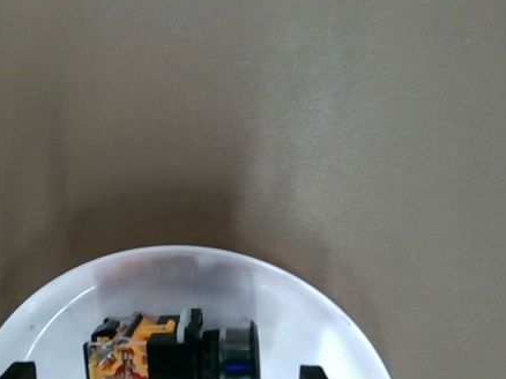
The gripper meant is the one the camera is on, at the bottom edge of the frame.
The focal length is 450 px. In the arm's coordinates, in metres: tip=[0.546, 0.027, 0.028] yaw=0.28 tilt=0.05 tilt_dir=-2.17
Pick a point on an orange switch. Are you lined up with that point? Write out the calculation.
Orange switch: pixel (175, 370)
Where the gripper would land: (173, 369)
Gap right in the image ≈ 0.001 m
Gap up in the image ≈ -0.001 m
Image right, in the arm's axes = (cos(yaw), sin(yaw)) = (cos(0.28), sin(0.28)) = (0.961, 0.276)
Image up, in the arm's axes = (-sin(yaw), cos(yaw)) = (-0.276, 0.961)
Move = gap right · image right + gap up · image up = 0.001 · (0.961, 0.276) + (-0.001) · (-0.276, 0.961) = (0.001, -0.001) m
Goal = tip + move = (0.546, 0.027) + (0.001, -0.001) = (0.547, 0.026) m
Distance to move = √(0.001² + (-0.001)²) = 0.001 m
Lined up (within 0.02 m)? 0.001 < 0.02, so yes
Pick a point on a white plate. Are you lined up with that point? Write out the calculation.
White plate: pixel (314, 321)
Where the gripper would land: (173, 369)
Gap right in the image ≈ 0.056 m
Gap up in the image ≈ 0.012 m
Image right, in the arm's axes = (cos(yaw), sin(yaw)) = (cos(0.28), sin(0.28)) = (0.961, 0.276)
Image up, in the arm's axes = (-sin(yaw), cos(yaw)) = (-0.276, 0.961)
Move = gap right · image right + gap up · image up = 0.056 · (0.961, 0.276) + 0.012 · (-0.276, 0.961) = (0.051, 0.027) m
Goal = tip + move = (0.546, 0.027) + (0.051, 0.027) = (0.597, 0.054) m
Distance to move = √(0.051² + 0.027²) = 0.058 m
Lined up (within 0.02 m)? 0.058 ≥ 0.02, so no
